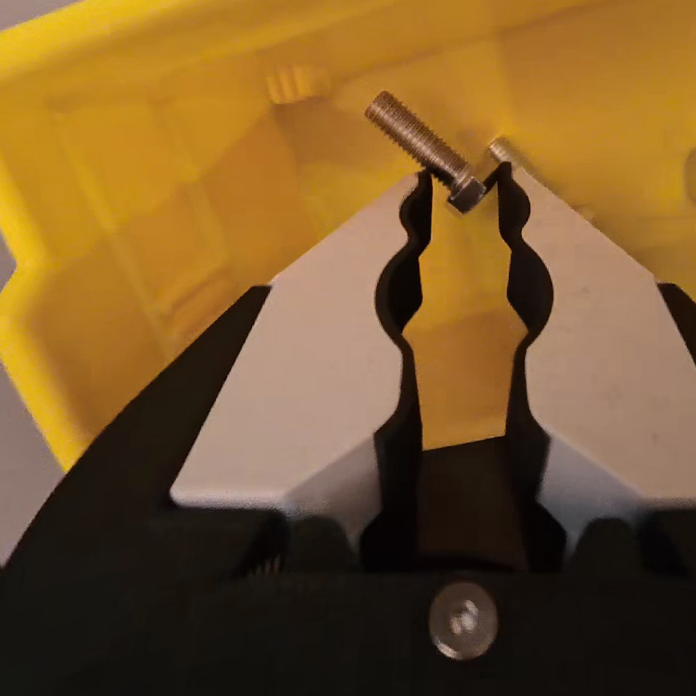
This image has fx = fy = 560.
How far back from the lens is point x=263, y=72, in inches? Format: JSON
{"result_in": 4.9}
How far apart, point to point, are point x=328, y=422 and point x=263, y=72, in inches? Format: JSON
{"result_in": 3.5}
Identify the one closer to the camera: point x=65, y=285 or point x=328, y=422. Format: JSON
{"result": "point x=328, y=422"}
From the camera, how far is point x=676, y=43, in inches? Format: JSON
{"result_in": 5.0}
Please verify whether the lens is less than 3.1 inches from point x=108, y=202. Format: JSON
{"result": false}
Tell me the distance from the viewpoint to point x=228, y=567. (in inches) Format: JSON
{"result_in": 2.6}
